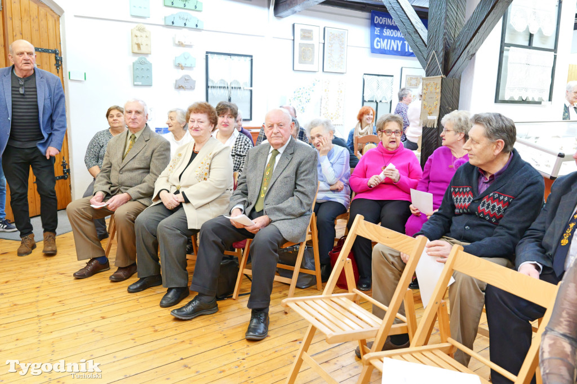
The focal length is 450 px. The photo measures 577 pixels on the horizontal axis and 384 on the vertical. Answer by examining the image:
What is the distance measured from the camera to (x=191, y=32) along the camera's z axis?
6.53 metres

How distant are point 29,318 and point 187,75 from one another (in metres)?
4.46

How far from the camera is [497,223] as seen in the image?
2.38 metres

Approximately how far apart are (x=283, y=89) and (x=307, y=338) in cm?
608

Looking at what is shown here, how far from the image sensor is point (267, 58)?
291 inches

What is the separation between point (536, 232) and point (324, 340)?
52.7 inches

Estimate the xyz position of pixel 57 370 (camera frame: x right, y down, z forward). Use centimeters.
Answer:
(-122, 95, 237)

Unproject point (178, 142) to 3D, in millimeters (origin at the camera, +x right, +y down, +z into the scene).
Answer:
(-1150, -515, 4652)

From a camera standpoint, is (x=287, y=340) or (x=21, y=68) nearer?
(x=287, y=340)

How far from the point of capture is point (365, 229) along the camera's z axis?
2230mm

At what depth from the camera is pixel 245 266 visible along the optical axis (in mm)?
3441

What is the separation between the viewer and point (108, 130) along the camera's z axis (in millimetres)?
4801

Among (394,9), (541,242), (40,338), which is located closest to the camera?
(541,242)

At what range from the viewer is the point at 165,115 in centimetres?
657

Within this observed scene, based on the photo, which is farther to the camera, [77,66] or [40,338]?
[77,66]

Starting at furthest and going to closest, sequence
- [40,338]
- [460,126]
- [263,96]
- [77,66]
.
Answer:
[263,96] → [77,66] → [460,126] → [40,338]

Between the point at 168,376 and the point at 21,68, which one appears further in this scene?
the point at 21,68

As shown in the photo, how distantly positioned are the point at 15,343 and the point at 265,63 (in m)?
5.76

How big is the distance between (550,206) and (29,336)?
3.00 meters

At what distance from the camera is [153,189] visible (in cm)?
379

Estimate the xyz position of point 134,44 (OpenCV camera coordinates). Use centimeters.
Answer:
(-210, -201, 606)

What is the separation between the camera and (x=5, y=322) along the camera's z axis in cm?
289

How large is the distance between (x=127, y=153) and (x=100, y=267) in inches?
39.9
